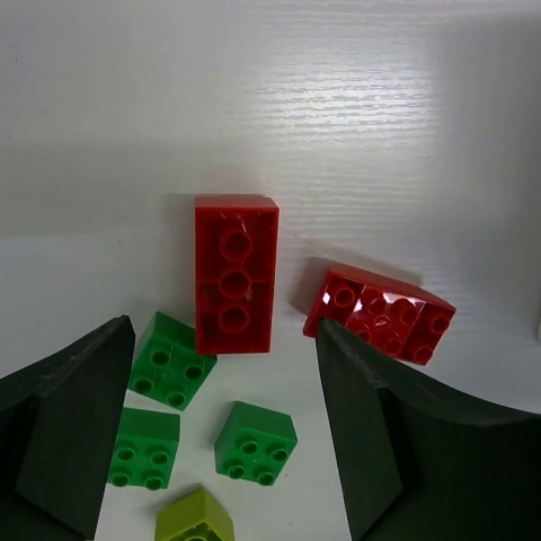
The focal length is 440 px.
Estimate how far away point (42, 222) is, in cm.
18.1
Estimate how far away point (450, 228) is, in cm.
20.1
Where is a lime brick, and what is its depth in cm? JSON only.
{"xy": [195, 522], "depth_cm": 22.6}
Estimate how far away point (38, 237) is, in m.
0.183
